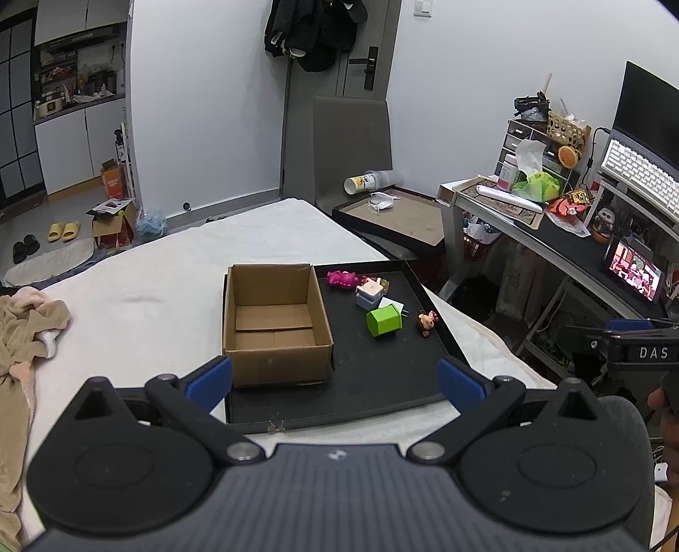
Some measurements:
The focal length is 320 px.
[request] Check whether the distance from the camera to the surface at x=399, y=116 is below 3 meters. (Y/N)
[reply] Y
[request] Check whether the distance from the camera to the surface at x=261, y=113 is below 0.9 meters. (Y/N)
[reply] N
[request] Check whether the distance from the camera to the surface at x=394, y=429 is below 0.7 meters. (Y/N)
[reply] Y
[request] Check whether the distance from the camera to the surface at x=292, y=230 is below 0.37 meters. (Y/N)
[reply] N
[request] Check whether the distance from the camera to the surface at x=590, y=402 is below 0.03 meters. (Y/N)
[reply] N
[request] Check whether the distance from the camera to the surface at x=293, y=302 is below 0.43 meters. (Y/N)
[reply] N
